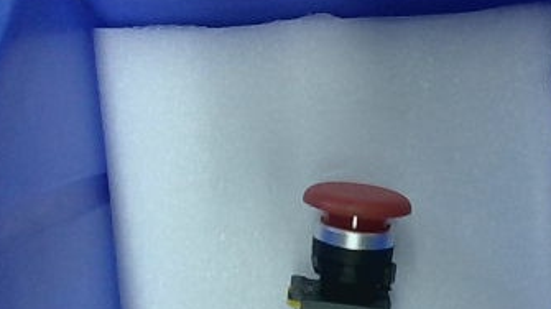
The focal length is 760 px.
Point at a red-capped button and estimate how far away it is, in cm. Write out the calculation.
Location: (351, 204)
Opposite edges: (302, 198), (406, 214)
Apparent span = sqrt((406 - 302)^2 + (214 - 198)^2) = 105 px
Real span ≈ 3.7 cm
Depth = focal length * real span / apparent span = 760 * 3.7 / 105 = 26.8 cm
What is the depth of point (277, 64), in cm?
28.1
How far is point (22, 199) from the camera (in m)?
0.220
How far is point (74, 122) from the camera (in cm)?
26.1
